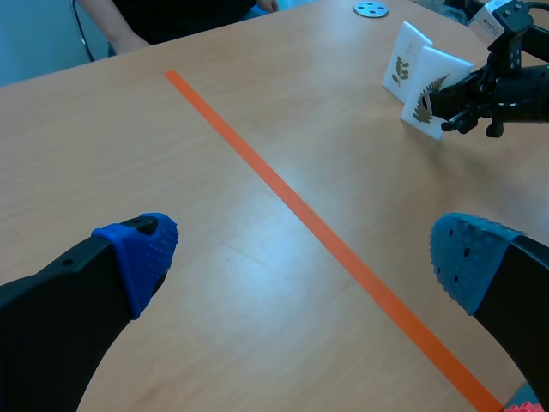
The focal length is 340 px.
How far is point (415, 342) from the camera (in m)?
0.293
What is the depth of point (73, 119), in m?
0.457
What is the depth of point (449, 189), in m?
0.405
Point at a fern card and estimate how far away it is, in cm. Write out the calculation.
Position in the image: (401, 69)
Edges: (389, 91), (419, 31)
Span in pixels = √((419 - 389)² + (91 - 31)²) = 67 px
True span ≈ 9.2 cm
Depth = focal length × true span / span in pixels = 340 × 9.2 / 67 = 46.7 cm
